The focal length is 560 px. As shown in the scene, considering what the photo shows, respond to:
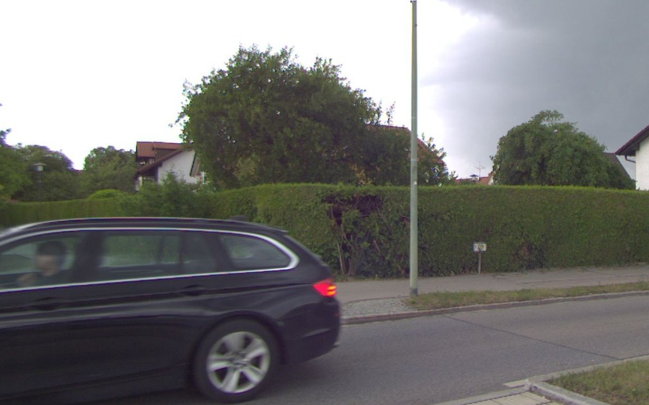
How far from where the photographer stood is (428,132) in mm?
18433

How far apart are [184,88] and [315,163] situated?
14.0ft

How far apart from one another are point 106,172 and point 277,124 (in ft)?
162

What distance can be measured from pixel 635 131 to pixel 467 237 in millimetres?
26959

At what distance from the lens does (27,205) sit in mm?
37674

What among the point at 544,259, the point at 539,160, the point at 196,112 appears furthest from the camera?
the point at 539,160

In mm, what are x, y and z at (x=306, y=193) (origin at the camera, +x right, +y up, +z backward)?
(-346, 186, -11915)

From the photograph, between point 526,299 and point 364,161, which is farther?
point 364,161

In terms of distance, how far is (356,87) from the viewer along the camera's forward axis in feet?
61.4

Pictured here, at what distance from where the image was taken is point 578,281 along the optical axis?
35.1 ft

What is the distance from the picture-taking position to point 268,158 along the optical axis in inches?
662

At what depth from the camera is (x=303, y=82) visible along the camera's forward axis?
17.2 meters

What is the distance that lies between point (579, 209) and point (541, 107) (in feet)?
30.7

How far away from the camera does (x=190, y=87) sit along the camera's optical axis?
16805 millimetres

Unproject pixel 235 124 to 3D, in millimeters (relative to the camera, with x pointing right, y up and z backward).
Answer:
(-2466, 2117, -16339)

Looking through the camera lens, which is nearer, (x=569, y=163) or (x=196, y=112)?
(x=196, y=112)

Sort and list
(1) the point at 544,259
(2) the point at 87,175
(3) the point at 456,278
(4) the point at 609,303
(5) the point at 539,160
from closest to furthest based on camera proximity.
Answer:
(4) the point at 609,303 < (3) the point at 456,278 < (1) the point at 544,259 < (5) the point at 539,160 < (2) the point at 87,175

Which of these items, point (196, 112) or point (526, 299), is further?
point (196, 112)

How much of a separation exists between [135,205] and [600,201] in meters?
11.7

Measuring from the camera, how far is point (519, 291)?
31.2 feet

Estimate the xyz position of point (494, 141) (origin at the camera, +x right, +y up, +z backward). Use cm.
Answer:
(697, 243, -2213)

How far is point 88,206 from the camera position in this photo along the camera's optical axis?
2595 centimetres

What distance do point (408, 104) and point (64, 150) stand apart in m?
46.3
